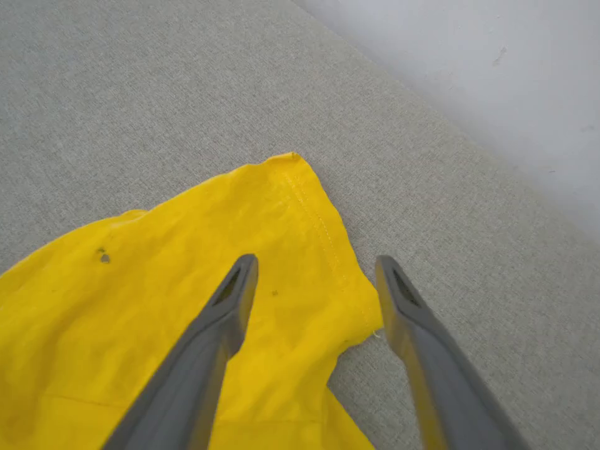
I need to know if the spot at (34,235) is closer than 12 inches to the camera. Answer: Yep.
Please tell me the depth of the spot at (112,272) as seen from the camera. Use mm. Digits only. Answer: 144
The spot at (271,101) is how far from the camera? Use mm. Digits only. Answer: 227
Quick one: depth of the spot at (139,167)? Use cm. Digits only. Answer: 19.5
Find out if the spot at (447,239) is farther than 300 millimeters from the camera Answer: Nope.
